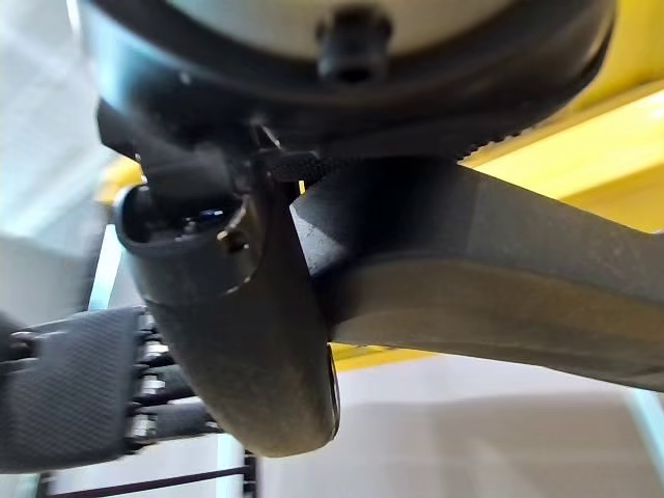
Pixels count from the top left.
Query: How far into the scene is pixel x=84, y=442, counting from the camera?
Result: about 0.157m
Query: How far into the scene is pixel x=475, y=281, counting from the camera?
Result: about 0.080m
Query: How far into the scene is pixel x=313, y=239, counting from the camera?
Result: about 0.085m
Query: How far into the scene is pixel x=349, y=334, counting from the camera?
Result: about 0.091m
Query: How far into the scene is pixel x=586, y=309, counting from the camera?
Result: about 0.088m
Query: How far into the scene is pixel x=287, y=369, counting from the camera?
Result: about 0.077m
